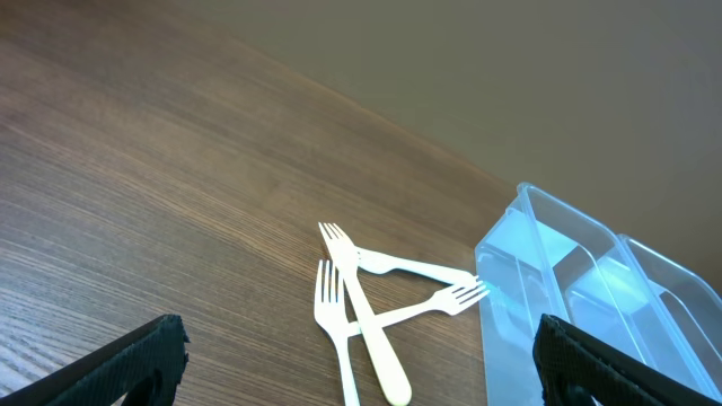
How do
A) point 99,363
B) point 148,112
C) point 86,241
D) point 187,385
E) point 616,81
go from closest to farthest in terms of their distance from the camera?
1. point 99,363
2. point 187,385
3. point 86,241
4. point 148,112
5. point 616,81

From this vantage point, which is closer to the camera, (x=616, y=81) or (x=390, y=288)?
(x=390, y=288)

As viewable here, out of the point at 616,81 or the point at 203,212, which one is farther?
the point at 616,81

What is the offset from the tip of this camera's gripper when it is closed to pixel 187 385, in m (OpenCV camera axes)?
(-0.100, 0.071, 0.115)

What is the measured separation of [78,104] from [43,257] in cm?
17.5

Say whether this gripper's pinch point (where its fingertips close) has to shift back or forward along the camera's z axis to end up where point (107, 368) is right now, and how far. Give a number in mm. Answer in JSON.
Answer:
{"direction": "back", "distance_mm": 28}

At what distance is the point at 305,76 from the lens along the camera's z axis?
0.58 m

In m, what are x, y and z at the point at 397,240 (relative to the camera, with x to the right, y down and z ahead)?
(0.038, 0.039, 0.392)

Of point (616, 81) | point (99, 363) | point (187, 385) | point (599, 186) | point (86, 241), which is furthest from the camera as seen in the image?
point (599, 186)

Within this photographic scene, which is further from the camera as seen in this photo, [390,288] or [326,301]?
[390,288]

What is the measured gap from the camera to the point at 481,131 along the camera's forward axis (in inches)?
23.13

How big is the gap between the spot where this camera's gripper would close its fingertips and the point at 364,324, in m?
0.20

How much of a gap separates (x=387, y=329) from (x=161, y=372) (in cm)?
23.6

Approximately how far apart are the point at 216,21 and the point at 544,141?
0.54 meters

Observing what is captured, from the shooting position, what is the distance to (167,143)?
346 millimetres

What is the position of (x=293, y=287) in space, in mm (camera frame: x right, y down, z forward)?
(-54, 66, 292)

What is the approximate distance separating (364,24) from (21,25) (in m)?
0.39

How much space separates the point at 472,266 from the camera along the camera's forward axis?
418 millimetres

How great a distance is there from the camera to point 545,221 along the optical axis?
15.97 inches

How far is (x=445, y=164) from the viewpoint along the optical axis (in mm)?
586

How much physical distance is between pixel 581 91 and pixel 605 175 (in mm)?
157

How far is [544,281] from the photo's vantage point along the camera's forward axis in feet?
0.95

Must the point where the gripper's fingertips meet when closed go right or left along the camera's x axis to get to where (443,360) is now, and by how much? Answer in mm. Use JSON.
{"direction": "right", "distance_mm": 70}

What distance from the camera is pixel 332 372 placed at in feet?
0.84

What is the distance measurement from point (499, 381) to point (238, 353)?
0.21 metres

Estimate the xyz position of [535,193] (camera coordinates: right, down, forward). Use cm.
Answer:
(18.6, -1.1, 39.1)

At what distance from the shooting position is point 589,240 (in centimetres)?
40.7
